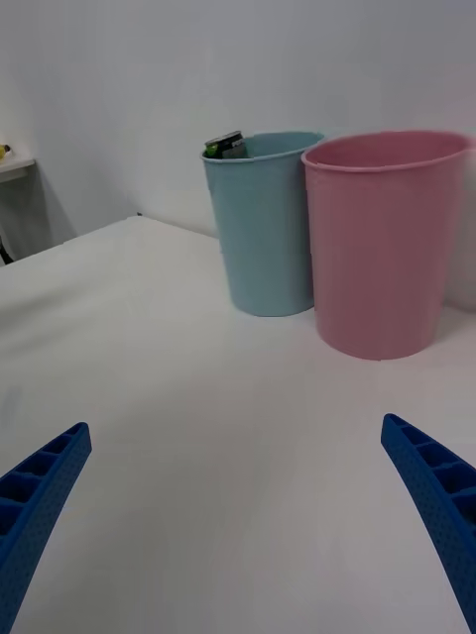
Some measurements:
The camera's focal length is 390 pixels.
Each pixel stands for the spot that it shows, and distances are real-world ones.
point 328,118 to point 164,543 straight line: 0.549 m
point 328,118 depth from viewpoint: 0.540 m
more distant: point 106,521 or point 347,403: point 347,403
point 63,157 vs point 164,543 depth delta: 1.009 m
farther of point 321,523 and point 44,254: point 44,254
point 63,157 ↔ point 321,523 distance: 1.407 m
